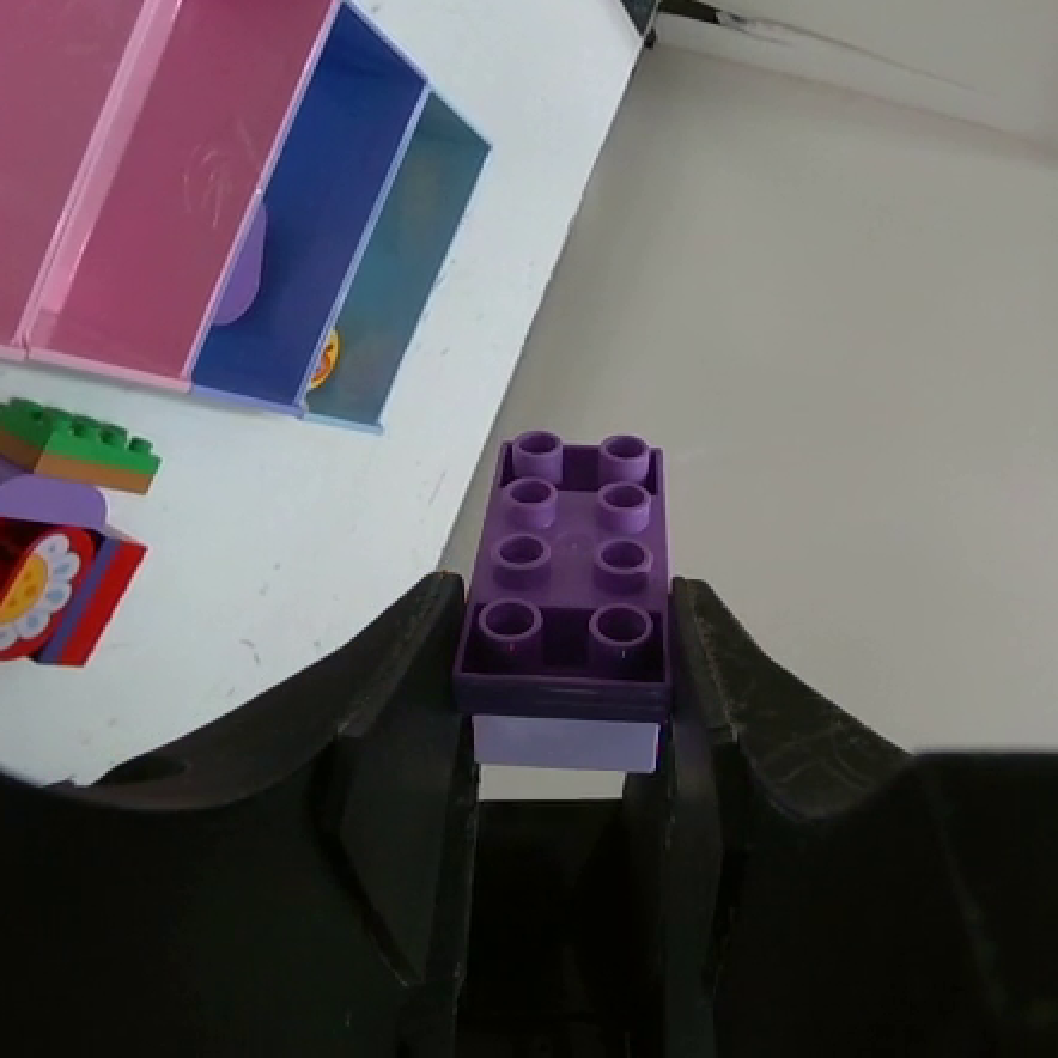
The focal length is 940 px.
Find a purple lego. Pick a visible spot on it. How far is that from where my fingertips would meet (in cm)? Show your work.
Where the fingertips would meet: pixel (565, 598), depth: about 14.9 cm
Purple lego: pixel (566, 640), depth: about 14.2 cm
Forward = object depth - fingertip depth = 14.2 - 14.9 = -0.7 cm
Right of the fingertips: about 0.0 cm
Down from the fingertips: about 0.6 cm
Total distance = sqrt(forward^2 + right^2 + down^2) = sqrt((-0.7)^2 + 0.0^2 + 0.6^2) = 0.9 cm
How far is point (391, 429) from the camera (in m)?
0.67
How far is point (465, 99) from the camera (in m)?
0.59
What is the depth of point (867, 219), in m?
0.81
